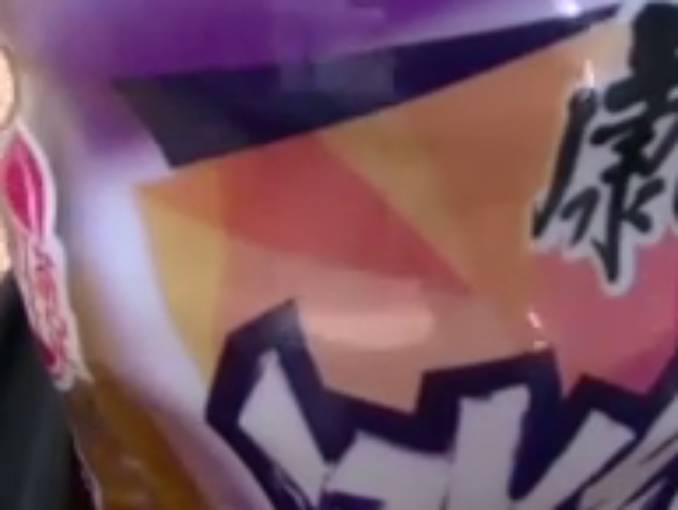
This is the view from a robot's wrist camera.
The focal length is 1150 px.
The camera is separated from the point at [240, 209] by 64 millimeters.
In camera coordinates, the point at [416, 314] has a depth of 67 millimeters.
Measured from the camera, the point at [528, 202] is 64 millimeters away.
